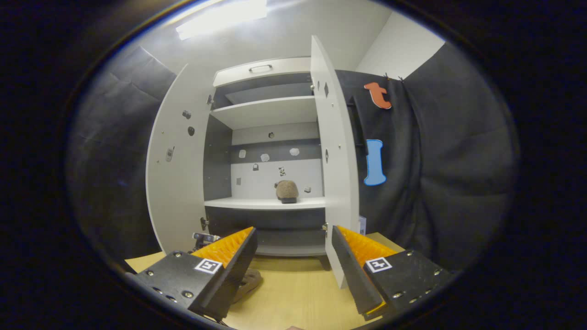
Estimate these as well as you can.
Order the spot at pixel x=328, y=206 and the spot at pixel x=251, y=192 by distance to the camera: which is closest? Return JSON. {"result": "spot at pixel x=328, y=206"}
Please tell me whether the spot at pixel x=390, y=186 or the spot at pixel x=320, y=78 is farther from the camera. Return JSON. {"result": "spot at pixel x=390, y=186"}
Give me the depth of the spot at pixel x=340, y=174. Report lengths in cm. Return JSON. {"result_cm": 25.8}
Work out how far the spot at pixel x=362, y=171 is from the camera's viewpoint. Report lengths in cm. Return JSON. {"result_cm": 79.7}
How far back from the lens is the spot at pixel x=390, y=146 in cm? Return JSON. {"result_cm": 78.6}
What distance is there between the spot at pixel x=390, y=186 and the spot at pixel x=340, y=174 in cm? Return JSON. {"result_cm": 74.8}
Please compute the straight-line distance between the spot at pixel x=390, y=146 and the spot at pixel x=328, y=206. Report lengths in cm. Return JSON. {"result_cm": 69.7}
